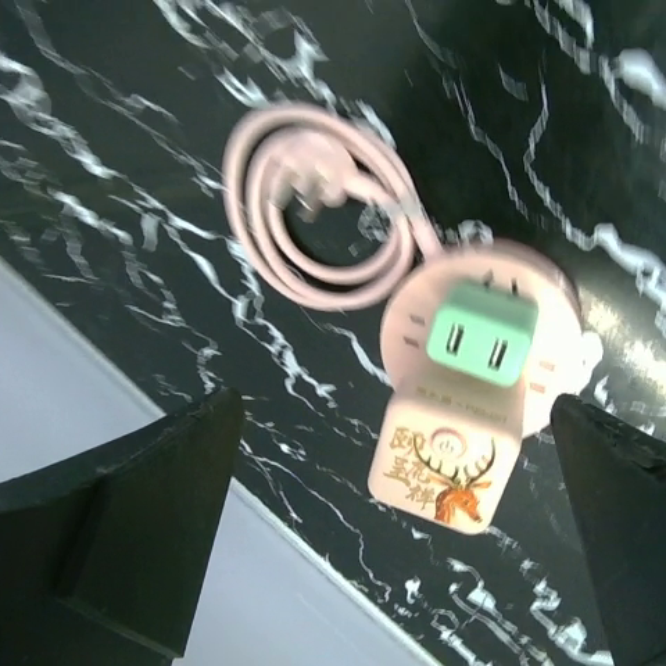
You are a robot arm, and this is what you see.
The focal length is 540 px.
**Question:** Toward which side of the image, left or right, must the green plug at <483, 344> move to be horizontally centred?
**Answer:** left

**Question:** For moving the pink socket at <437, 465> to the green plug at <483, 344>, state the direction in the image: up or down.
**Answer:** up

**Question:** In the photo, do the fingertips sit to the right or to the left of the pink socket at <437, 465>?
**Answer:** left

